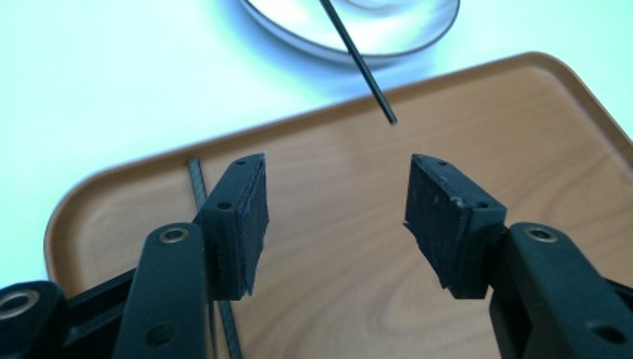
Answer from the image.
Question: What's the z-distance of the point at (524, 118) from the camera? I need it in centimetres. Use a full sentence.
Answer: By my estimate, the point at (524, 118) is 25 cm from the camera.

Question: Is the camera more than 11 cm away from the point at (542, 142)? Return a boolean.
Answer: True

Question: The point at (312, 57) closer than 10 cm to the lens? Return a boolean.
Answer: False

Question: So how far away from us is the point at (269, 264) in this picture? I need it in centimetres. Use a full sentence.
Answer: Relative to the camera, the point at (269, 264) sits at a depth of 17 cm.

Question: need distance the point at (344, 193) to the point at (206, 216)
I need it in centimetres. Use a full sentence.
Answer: The vector from the point at (344, 193) to the point at (206, 216) has a length of 12 cm.

